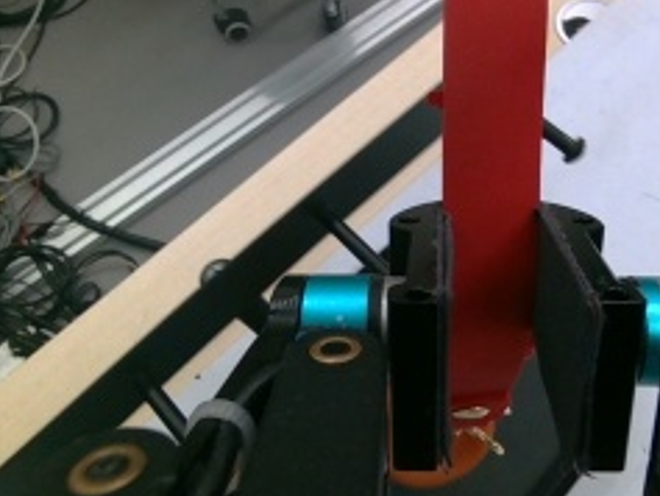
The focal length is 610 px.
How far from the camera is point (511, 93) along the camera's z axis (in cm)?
8.7

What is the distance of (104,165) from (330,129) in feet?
2.835

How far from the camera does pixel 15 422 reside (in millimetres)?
388

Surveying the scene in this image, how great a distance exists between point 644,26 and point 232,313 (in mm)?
372

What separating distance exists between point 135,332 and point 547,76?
31.3 centimetres

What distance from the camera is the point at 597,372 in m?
0.073

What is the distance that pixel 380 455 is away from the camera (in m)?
0.056

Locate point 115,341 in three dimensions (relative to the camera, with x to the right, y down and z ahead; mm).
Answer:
(-127, 56, 395)

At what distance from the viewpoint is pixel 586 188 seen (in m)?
0.359

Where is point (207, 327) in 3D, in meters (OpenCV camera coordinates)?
(-0.033, 0.022, 0.177)

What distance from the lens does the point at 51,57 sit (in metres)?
1.289

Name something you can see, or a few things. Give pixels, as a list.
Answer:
- red strap [497,157]

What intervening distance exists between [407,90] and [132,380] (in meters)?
0.314

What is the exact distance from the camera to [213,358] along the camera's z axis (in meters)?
0.371

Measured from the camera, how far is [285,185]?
41.3 cm

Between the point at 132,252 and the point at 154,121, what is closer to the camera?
the point at 132,252

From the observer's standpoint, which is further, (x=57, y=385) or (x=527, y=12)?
(x=57, y=385)
